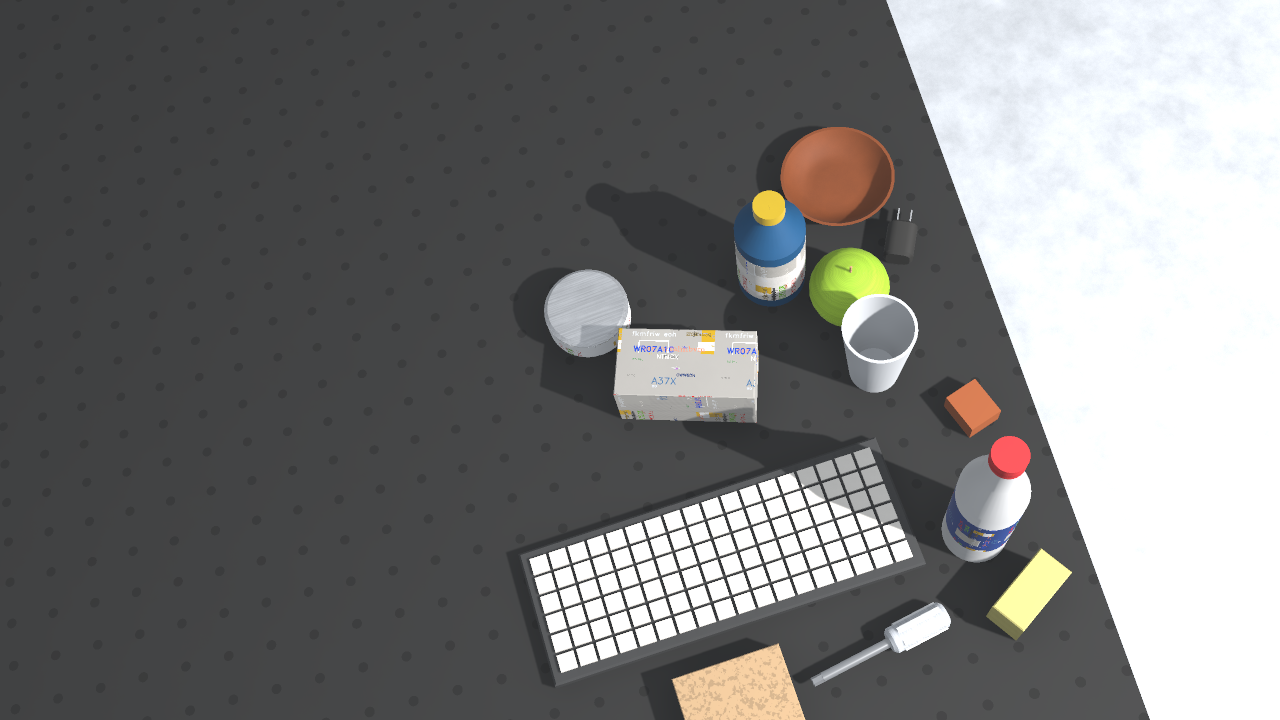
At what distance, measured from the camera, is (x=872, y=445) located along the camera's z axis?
1.289 metres

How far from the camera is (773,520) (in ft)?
4.163

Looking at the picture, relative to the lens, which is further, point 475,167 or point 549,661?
point 475,167

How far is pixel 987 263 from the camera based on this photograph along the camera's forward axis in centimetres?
212.6

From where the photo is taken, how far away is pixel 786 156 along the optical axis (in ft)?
4.606

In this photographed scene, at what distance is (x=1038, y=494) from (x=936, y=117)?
1103 millimetres

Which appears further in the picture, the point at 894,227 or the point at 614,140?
the point at 614,140

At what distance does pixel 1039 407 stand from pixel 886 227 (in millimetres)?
758

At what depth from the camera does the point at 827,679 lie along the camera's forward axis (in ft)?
3.975

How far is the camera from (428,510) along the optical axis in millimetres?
1327

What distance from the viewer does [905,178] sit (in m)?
1.406

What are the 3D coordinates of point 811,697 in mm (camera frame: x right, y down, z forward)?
(155, 304, 1222)

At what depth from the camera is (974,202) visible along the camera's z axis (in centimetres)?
216.7

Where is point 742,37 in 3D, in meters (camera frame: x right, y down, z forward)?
(0.113, -0.355, 1.492)

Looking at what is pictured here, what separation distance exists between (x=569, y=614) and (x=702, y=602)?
0.124 meters

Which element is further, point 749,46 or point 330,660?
point 749,46

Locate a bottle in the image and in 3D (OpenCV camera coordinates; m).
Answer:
(988, 501), at (0.284, 0.115, 1.106)

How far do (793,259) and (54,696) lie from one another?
820 mm
